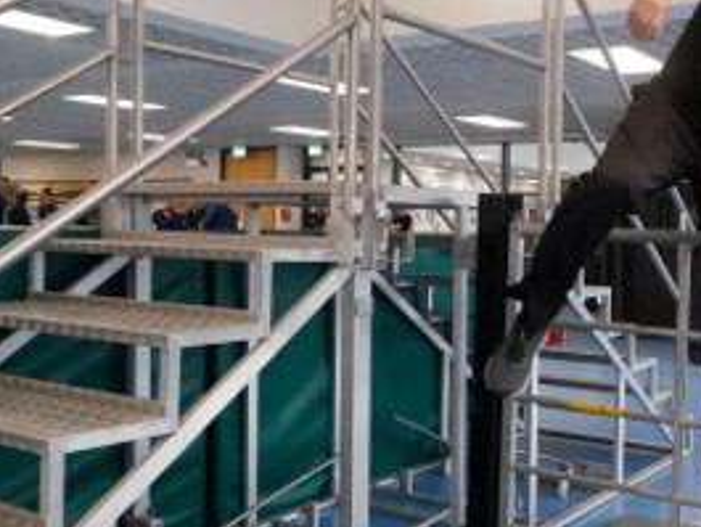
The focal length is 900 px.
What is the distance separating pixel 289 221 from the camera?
17.0 m

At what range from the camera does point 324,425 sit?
4269mm

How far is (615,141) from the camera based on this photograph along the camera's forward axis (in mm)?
2357

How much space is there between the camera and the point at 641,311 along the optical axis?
1012 centimetres

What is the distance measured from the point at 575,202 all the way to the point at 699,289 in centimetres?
722

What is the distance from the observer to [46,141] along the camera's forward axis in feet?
65.0

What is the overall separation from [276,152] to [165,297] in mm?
15944

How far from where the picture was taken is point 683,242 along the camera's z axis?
8.66 ft

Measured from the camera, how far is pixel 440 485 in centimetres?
473

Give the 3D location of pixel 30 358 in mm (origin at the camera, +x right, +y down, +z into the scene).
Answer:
(-1042, 314, 3295)

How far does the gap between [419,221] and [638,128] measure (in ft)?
45.4

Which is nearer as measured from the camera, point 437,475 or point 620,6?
point 437,475

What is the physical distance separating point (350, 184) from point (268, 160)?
17070 mm

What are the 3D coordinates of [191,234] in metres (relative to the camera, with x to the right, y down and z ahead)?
(-0.54, -0.11, 3.34)

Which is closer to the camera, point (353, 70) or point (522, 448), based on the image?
point (353, 70)

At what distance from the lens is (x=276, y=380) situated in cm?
403

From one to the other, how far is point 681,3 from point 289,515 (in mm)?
4357

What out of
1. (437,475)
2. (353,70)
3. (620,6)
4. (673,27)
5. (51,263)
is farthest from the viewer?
(673,27)

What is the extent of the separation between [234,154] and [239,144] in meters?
0.98

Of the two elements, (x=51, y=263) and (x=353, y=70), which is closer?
(x=353, y=70)

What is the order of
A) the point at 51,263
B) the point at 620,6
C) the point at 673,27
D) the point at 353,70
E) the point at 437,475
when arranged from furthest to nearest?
the point at 673,27 > the point at 620,6 > the point at 437,475 > the point at 51,263 > the point at 353,70

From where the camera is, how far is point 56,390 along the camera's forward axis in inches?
104

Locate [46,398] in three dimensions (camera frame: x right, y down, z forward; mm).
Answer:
(-775, 350, 2578)
